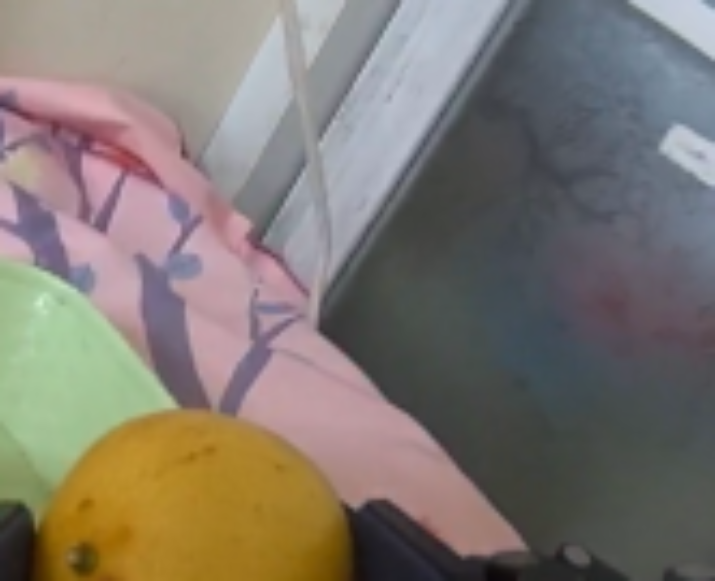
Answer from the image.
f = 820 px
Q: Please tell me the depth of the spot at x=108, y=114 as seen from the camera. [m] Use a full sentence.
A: Relative to the camera, the spot at x=108, y=114 sits at a depth of 0.413 meters.
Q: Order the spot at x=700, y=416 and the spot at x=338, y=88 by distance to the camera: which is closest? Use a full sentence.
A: Comparing the spot at x=700, y=416 and the spot at x=338, y=88, the smaller distance from the camera belongs to the spot at x=700, y=416.
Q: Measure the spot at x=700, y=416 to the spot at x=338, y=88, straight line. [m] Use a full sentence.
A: The straight-line distance between the spot at x=700, y=416 and the spot at x=338, y=88 is 0.300 meters.
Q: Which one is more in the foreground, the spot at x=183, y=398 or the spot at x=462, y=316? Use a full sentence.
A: Of the spot at x=183, y=398 and the spot at x=462, y=316, the one in front from the camera's view is the spot at x=183, y=398.
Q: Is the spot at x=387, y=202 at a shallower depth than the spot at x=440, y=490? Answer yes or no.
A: No.
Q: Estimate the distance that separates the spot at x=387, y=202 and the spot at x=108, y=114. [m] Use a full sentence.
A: The 3D distance between the spot at x=387, y=202 and the spot at x=108, y=114 comes to 0.181 meters.
